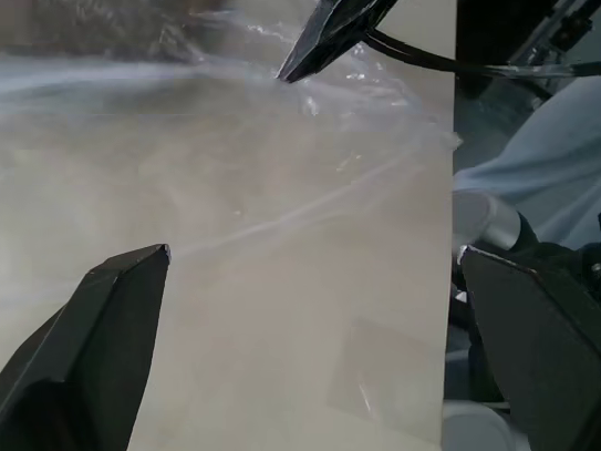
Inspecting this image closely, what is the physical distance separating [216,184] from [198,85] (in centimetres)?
6.2

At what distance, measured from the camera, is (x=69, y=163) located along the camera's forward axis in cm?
17.8

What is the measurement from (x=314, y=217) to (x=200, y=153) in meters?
0.063

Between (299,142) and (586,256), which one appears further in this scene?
(586,256)

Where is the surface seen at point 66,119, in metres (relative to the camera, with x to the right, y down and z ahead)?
(-0.103, -0.047, 0.189)

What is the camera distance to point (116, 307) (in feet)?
0.229

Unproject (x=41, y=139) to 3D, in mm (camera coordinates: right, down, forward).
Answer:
(-109, -37, 179)

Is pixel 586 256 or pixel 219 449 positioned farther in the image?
pixel 586 256

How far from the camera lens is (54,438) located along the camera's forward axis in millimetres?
59

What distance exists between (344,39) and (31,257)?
0.478 ft

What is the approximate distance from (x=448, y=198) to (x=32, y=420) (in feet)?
0.769

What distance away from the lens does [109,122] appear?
7.73 inches

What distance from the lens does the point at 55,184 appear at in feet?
0.560

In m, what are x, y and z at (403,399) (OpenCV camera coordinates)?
(0.042, 0.071, 0.177)

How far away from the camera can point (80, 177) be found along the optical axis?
17.7cm

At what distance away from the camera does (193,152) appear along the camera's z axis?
207 mm

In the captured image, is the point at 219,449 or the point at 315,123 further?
the point at 315,123

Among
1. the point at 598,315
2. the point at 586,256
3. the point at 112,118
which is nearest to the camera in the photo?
the point at 598,315

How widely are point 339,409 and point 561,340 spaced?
0.367ft

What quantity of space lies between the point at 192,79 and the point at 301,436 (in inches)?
7.06

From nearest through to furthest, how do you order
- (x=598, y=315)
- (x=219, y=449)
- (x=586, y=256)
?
(x=598, y=315) < (x=219, y=449) < (x=586, y=256)

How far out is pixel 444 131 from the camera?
0.283 m

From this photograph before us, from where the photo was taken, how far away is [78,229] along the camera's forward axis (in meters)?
0.164
